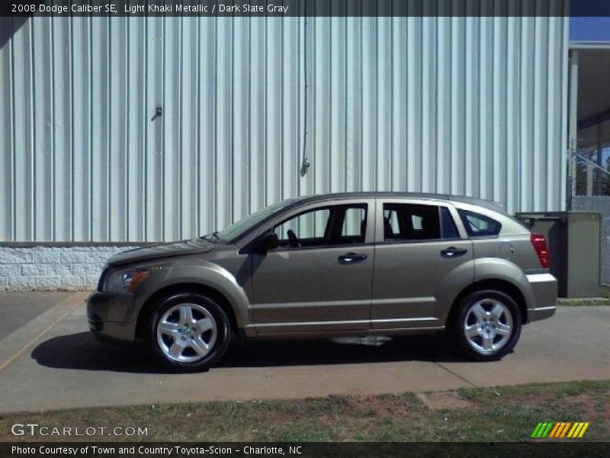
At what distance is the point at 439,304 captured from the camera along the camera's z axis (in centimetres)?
689

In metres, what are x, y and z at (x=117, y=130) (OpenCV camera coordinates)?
(-3.05, -1.60, 11.50)

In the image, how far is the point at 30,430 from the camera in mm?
4961

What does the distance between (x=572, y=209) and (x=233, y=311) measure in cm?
776

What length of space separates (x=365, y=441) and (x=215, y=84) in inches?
318

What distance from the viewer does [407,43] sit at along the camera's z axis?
1200 cm

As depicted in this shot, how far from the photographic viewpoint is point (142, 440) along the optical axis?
477cm

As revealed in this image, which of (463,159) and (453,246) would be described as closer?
(453,246)

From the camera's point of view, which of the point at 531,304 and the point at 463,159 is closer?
the point at 531,304

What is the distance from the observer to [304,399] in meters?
5.74

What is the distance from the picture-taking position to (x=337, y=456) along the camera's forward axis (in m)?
4.52

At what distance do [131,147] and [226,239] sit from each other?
5.17m

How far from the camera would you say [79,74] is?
11.5m

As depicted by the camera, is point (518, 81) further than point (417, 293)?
Yes

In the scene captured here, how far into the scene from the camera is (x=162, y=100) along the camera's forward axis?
11.6 meters

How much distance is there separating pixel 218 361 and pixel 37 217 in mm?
6091

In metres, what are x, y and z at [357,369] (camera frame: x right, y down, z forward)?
(0.50, 1.34, 6.72)

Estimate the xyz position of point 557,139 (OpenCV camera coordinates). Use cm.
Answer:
(439, -155, 1228)

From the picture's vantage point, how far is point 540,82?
40.3ft

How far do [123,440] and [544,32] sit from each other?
413 inches

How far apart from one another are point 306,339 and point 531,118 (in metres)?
6.99
